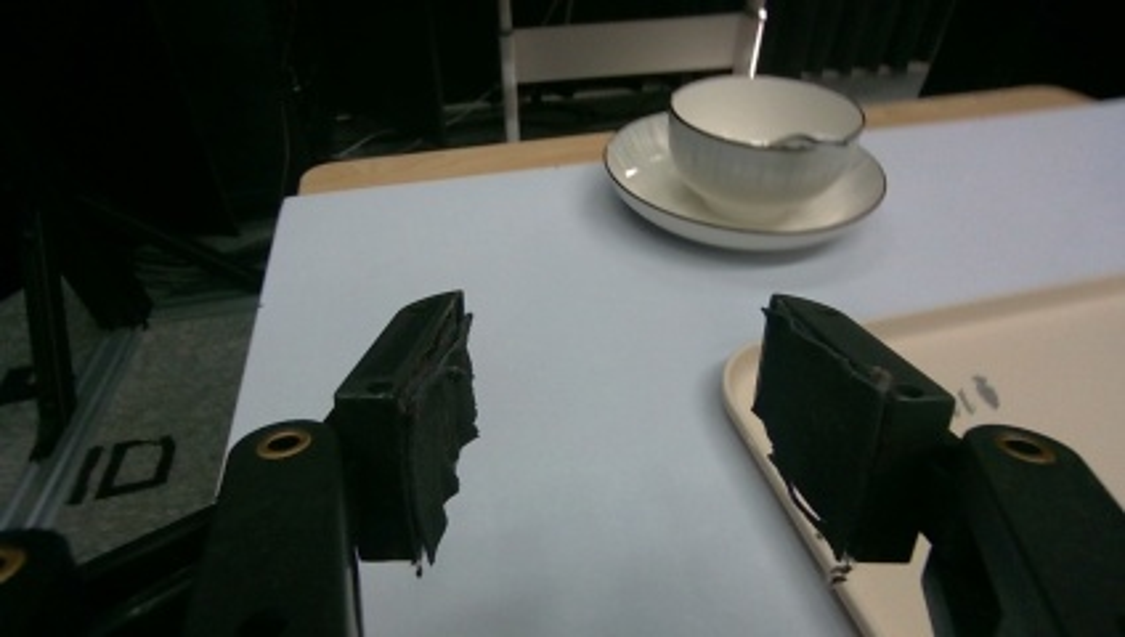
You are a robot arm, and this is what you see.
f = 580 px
Query: How wide is the cream bowl, for grasping purposes? Tell me briefly.
Result: My estimate is 99 millimetres.
Query: How far is the matching plate from where the picture was taken? Tell me briefly.
Result: The camera is 354 millimetres from the matching plate.
